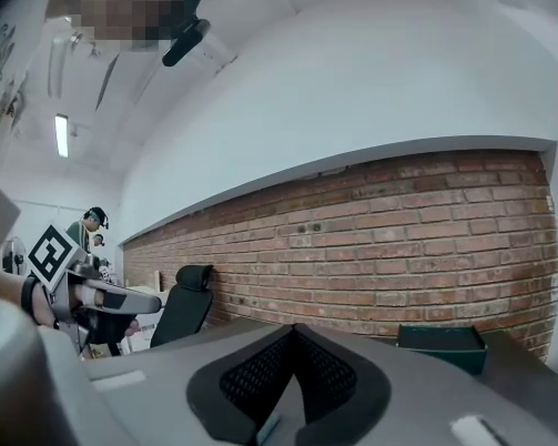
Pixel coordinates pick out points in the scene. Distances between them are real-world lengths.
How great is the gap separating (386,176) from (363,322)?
574 mm

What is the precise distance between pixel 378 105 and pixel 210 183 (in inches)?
35.08

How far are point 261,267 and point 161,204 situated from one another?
118.2cm

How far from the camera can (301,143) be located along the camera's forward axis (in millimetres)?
632

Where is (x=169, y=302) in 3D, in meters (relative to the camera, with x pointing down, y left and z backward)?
(0.513, 0.757, -0.960)

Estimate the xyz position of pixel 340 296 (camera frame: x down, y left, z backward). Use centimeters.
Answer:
(29.0, -23.9, -59.0)

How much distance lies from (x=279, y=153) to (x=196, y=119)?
1.054 metres

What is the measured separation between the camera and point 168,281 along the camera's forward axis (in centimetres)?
143.2

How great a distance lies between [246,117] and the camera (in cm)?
85.3

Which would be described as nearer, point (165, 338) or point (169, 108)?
point (165, 338)

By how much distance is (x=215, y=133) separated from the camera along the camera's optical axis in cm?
100.5

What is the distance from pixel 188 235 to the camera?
127.8 cm

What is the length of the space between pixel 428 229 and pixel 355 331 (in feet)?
1.562

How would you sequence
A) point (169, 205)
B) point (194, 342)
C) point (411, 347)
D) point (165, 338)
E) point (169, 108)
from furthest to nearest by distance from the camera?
point (169, 108) → point (169, 205) → point (165, 338) → point (194, 342) → point (411, 347)

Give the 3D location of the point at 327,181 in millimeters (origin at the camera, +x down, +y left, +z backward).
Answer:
(-184, -208, -701)

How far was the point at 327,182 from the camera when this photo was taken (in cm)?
70.0

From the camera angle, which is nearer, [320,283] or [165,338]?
[320,283]

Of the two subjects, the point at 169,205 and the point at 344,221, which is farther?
the point at 169,205

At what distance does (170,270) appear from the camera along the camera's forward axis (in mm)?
1417

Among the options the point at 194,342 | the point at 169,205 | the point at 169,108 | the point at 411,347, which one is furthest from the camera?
the point at 169,108

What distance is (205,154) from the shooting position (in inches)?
40.42

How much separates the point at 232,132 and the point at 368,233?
2.892 feet

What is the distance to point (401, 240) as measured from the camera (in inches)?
19.86
